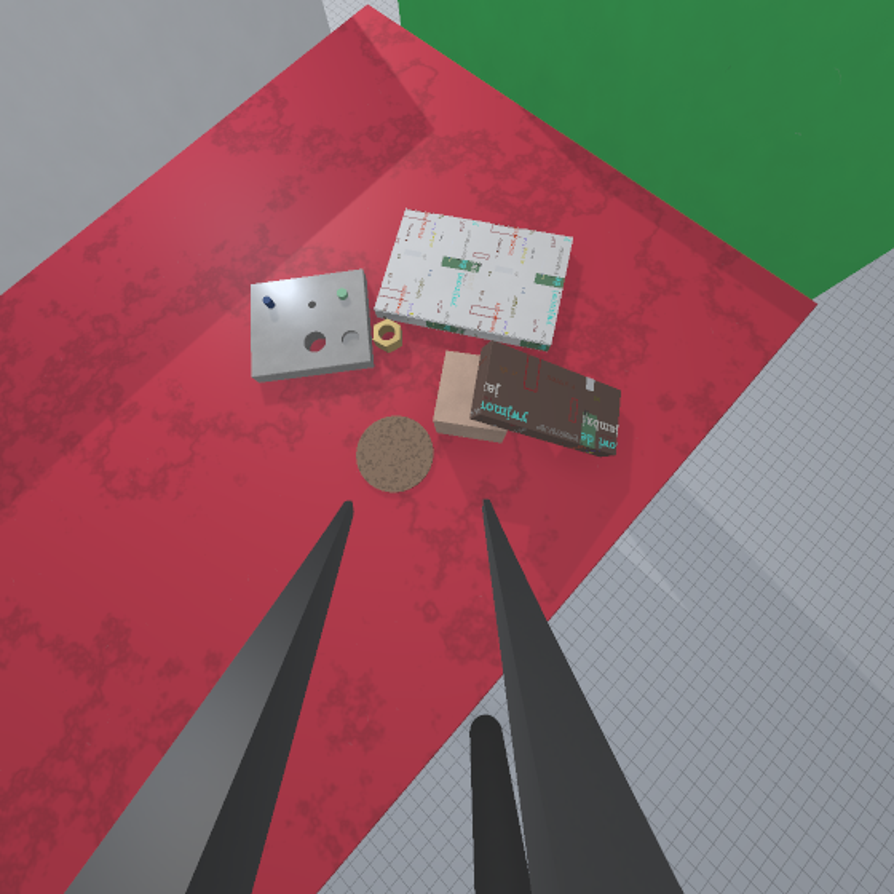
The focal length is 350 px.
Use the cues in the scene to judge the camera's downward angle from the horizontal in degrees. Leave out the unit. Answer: 78
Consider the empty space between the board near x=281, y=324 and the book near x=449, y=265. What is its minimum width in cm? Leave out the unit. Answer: 0.9
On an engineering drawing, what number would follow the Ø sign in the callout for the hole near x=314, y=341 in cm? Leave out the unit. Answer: 2.7
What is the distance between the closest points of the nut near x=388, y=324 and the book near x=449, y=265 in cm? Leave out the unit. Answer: 0.8
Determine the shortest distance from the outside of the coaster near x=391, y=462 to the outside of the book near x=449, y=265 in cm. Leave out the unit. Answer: 11.9
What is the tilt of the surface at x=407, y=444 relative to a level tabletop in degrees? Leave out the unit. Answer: 0
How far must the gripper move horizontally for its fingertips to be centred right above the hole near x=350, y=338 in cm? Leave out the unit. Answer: 23.8
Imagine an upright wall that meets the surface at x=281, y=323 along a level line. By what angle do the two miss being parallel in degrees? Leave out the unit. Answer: 90
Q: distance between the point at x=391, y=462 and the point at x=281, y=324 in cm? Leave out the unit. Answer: 21.8
